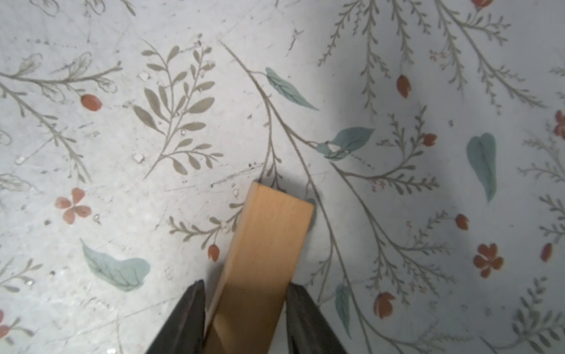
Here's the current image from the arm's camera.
What's the distance to the spot at pixel [451, 108] from the camera position? Reply in plain English. -> The spot at pixel [451, 108] is at a depth of 13.2 centimetres.
What's the distance to the spot at pixel [48, 50] from the camera position? Reply in plain English. -> The spot at pixel [48, 50] is at a depth of 8.0 centimetres.
What's the distance to the spot at pixel [507, 271] from the camera position? Reply in plain English. -> The spot at pixel [507, 271] is at a depth of 14.5 centimetres.
What's the distance to the spot at pixel [447, 296] from the camera position? Reply in plain English. -> The spot at pixel [447, 296] is at a depth of 13.5 centimetres.
